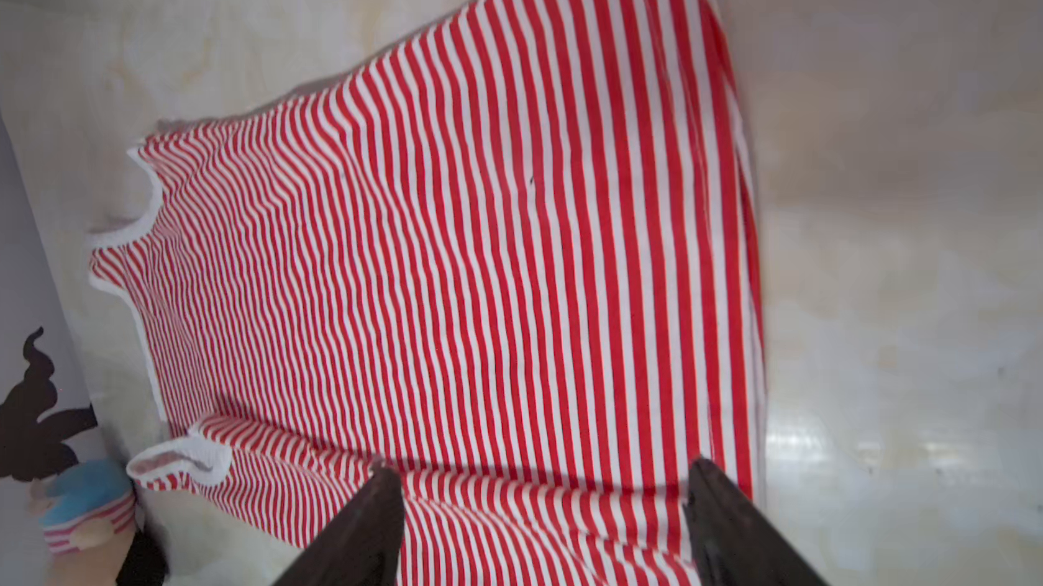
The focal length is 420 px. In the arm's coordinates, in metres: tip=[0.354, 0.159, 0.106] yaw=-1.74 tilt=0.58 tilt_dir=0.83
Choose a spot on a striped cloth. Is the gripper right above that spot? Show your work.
Striped cloth: pixel (438, 269)
Spot straight below the gripper: (646, 343)
Offset right in the image ≈ -0.111 m
Offset up in the image ≈ 0.020 m
Image right, in the arm's axes = (cos(yaw), sin(yaw)) = (cos(-1.74), sin(-1.74)) = (-0.168, -0.986)
Image up, in the arm's axes = (-sin(yaw), cos(yaw)) = (0.986, -0.168)
Move = offset right × image right + offset up × image up = -0.111 × (-0.168, -0.986) + 0.020 × (0.986, -0.168) = (0.038, 0.106) m
New position = tip + move = (0.354, 0.159) + (0.038, 0.106) = (0.392, 0.265) m
Length of the move = √(0.038² + 0.106²) = 0.113 m
Lined up (within 0.02 m)? 0.113 ≥ 0.02, so no
